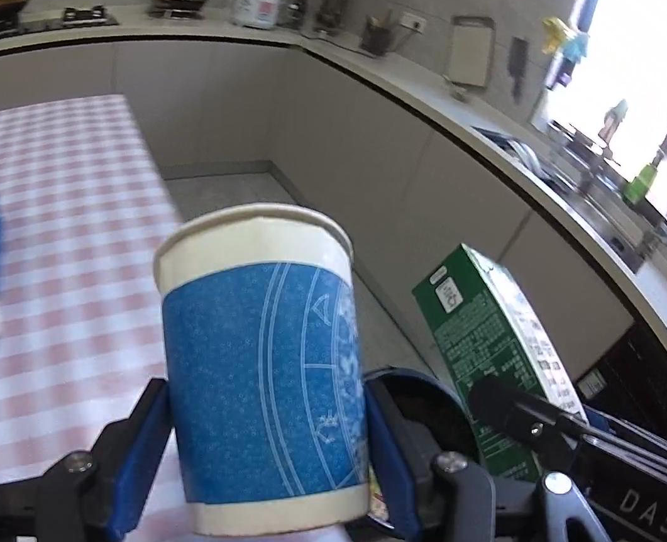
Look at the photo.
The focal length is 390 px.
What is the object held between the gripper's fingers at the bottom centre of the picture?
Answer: A paper cup
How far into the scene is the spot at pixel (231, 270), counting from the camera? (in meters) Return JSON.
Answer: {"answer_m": 0.095}
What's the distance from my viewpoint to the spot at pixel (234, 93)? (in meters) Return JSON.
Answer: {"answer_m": 1.678}
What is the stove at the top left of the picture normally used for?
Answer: It is used for cooking food.
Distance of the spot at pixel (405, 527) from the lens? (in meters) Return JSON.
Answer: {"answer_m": 0.069}
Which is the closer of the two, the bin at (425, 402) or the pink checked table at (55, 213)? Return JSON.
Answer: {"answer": "pink checked table"}
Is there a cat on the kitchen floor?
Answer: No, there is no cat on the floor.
